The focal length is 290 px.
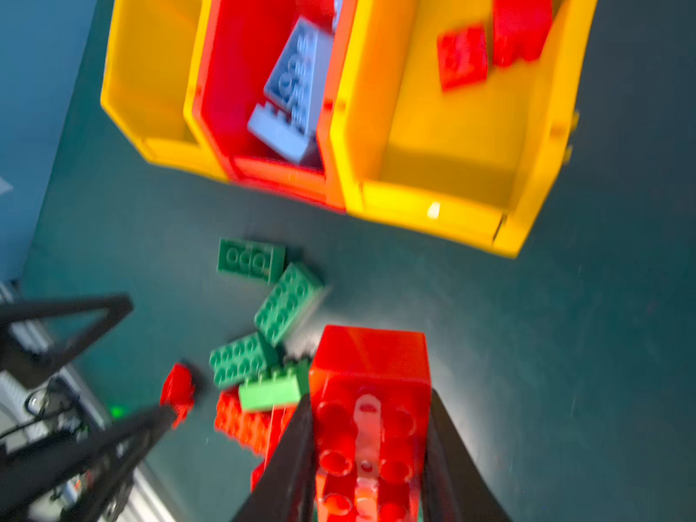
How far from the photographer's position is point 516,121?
196 mm

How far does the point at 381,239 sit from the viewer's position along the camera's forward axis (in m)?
0.24

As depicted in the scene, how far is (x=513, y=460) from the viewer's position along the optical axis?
0.691ft

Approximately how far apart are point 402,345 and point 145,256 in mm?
383

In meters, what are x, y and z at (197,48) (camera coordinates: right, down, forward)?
(-0.109, -0.144, 0.207)

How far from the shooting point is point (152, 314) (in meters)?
0.36

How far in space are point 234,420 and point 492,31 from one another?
37.2 cm

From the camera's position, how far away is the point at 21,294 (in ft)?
1.59

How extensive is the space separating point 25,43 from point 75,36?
54 millimetres

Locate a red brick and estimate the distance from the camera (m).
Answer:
(371,361), 0.076 m

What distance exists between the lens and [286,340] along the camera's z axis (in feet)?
0.94

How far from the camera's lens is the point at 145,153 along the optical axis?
29.1 cm

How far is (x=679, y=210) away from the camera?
169mm

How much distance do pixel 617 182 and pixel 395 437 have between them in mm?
211

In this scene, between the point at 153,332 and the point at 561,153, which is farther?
the point at 153,332

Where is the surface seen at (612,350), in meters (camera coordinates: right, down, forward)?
(0.168, 0.053, 0.185)

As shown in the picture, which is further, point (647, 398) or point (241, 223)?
point (241, 223)

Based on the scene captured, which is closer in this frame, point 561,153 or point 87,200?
point 561,153
